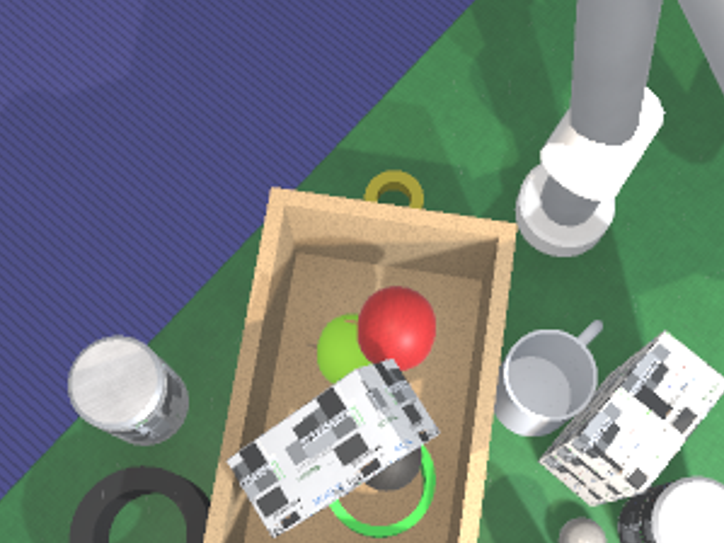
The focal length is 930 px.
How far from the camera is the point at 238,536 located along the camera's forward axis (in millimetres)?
754

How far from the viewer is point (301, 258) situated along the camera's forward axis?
86.7cm

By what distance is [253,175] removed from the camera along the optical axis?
1782 millimetres

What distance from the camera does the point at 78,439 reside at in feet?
2.695

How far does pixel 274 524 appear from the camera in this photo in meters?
0.666

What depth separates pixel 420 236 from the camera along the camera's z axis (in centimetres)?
77.5

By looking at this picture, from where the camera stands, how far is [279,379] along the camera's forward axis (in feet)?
2.732

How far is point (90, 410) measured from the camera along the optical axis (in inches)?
28.29

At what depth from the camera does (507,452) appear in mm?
813
